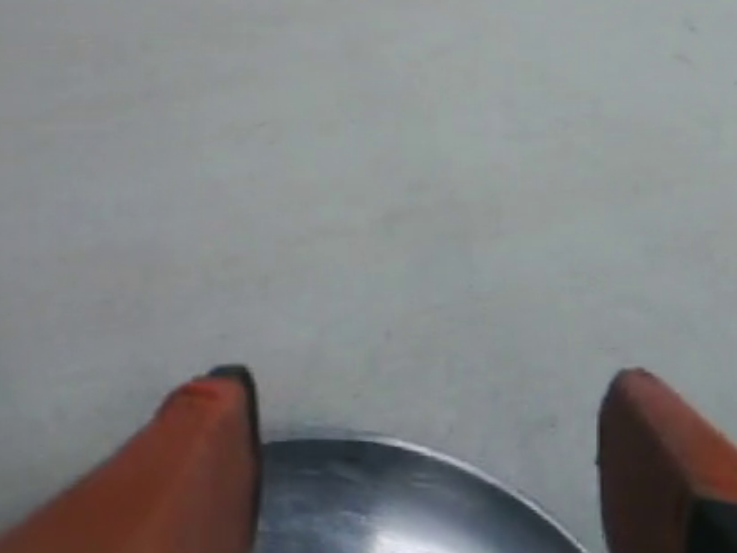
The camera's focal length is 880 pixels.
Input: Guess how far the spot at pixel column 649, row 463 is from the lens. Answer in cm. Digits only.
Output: 9.8
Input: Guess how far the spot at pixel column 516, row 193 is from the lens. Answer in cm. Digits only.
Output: 40.0
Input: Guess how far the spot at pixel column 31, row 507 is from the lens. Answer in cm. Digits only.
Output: 29.9
